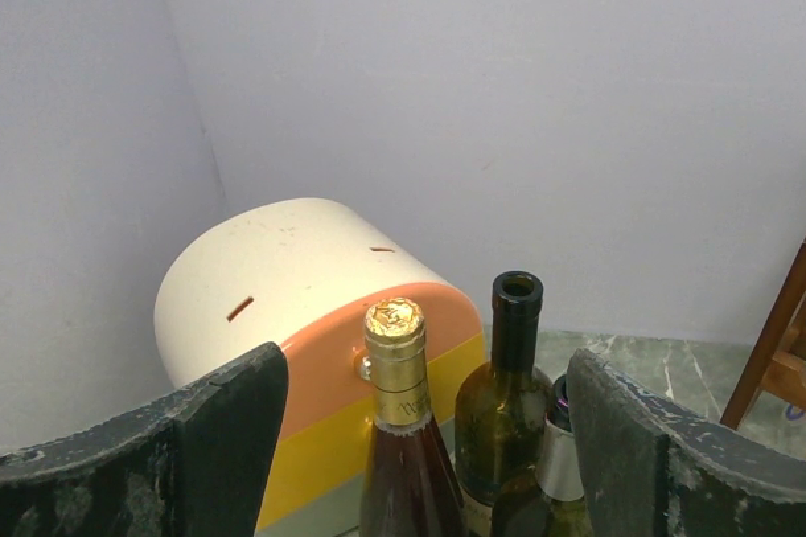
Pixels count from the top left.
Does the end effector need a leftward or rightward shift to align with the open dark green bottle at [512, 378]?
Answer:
Right
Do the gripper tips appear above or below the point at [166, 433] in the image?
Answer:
Above
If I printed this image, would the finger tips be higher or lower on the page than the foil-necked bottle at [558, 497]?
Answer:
Higher
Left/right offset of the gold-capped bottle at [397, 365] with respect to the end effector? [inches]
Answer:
0.7 in left
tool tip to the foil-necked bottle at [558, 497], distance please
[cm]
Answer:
18.8 cm
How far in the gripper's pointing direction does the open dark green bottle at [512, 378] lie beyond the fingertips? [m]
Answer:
0.100 m
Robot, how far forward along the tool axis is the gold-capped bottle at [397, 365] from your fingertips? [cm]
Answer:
5.9 cm
